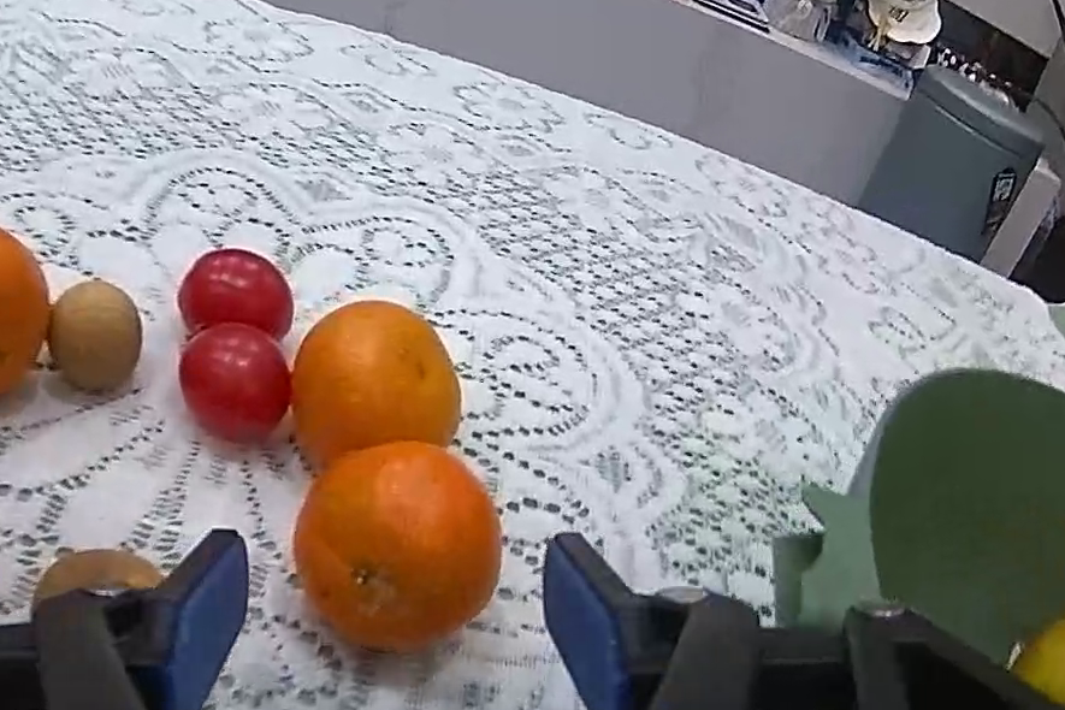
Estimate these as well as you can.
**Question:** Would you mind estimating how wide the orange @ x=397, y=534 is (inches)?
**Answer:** 1.7in

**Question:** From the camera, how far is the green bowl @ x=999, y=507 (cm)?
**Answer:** 20.5cm

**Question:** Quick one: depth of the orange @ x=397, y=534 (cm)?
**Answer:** 17.2cm

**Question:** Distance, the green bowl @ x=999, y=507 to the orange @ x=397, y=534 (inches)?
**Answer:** 6.6in

